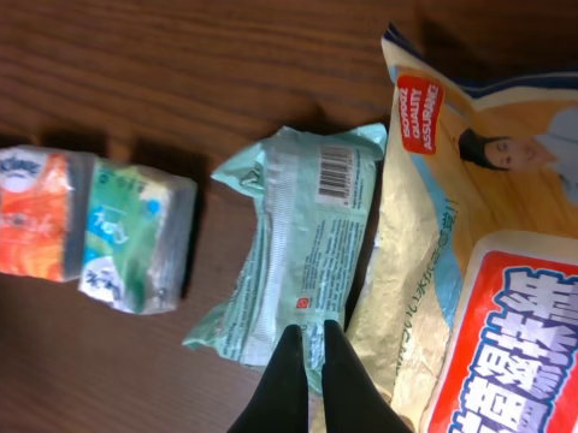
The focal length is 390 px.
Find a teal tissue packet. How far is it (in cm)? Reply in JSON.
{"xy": [304, 173], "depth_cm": 15.6}
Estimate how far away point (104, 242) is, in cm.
19.6
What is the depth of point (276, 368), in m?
0.07
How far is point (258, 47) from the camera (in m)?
0.20
